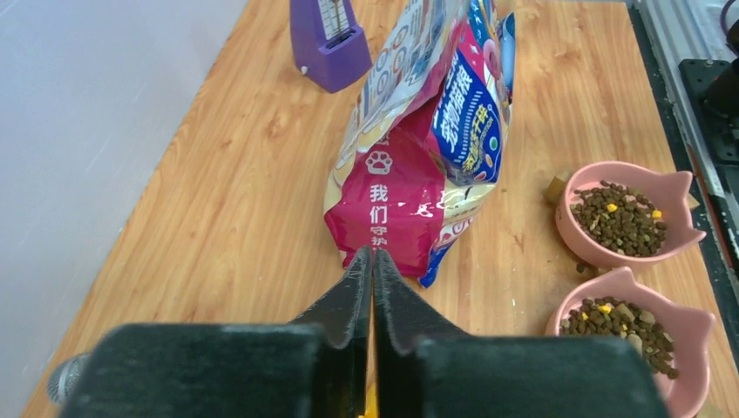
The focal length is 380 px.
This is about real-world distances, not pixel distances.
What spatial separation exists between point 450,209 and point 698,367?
0.260 meters

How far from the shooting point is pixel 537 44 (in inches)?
24.67

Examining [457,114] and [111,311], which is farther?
[111,311]

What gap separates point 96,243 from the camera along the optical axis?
1.478ft

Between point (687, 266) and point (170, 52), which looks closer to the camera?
point (687, 266)

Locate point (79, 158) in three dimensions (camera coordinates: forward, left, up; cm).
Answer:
(41.8, 33.3, 6.0)

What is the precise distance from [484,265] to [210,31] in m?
0.581

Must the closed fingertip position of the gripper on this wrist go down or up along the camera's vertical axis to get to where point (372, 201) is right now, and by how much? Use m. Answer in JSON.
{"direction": "up", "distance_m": 0.027}

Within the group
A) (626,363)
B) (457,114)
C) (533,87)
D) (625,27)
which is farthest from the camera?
(625,27)

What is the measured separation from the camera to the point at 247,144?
0.550 meters

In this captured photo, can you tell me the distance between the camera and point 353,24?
1.844 feet

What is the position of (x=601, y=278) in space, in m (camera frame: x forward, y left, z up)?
(0.358, -0.216, -0.063)

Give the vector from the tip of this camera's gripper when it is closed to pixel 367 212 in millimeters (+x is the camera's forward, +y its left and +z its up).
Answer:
(166, 6, 17)

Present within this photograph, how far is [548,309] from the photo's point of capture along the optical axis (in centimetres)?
40.7

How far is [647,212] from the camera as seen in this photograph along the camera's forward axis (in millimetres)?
426

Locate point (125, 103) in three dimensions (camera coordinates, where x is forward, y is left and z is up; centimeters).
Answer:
(47.4, 31.9, 13.9)

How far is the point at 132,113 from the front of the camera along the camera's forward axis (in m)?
0.486

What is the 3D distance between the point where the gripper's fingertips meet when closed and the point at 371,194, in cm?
16.7

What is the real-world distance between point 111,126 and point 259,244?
0.231 m

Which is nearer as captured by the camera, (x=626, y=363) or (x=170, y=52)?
(x=626, y=363)

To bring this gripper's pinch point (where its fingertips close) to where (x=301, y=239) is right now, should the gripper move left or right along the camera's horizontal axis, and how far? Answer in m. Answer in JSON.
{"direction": "left", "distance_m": 0.092}

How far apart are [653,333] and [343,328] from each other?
0.407 m

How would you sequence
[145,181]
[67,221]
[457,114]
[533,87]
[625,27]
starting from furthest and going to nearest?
[625,27], [533,87], [145,181], [67,221], [457,114]

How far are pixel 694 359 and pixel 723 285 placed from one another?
14.4cm

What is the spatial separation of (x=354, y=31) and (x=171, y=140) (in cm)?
32.0

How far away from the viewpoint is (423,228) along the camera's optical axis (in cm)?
31.4

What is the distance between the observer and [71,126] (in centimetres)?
40.6
